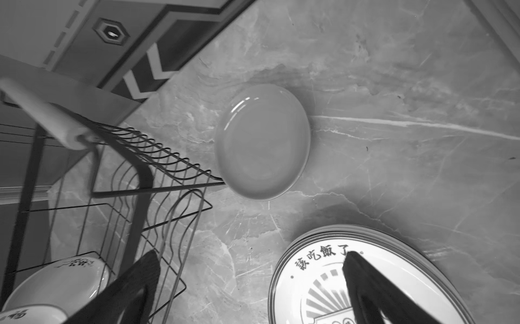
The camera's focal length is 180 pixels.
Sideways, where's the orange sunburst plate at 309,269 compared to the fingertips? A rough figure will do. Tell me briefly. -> 6 centimeters to the right or so.
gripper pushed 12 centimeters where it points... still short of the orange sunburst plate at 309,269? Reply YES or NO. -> NO
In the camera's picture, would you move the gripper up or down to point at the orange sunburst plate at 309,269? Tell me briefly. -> In the picture, down.
